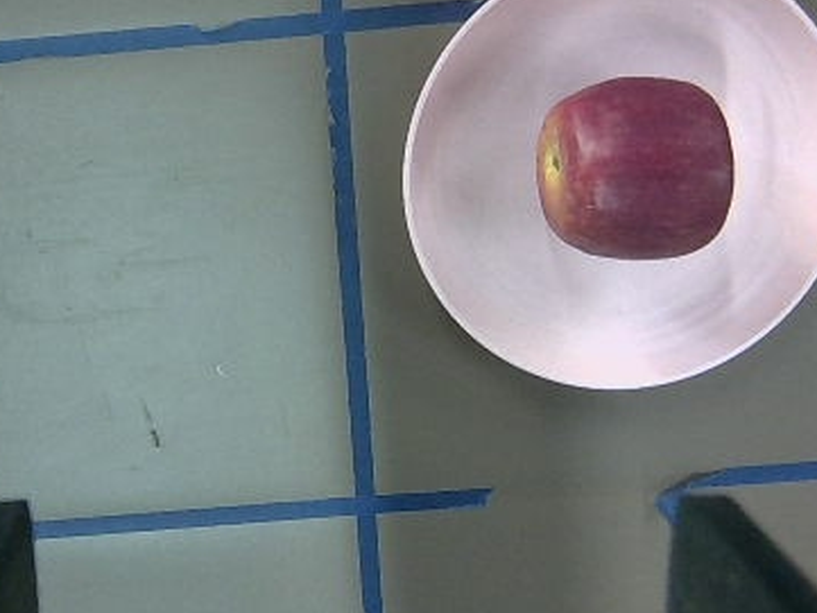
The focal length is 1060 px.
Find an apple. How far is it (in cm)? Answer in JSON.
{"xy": [634, 152], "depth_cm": 40.9}
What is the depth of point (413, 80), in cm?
47.9
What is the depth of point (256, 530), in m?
0.530
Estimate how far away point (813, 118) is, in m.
0.462
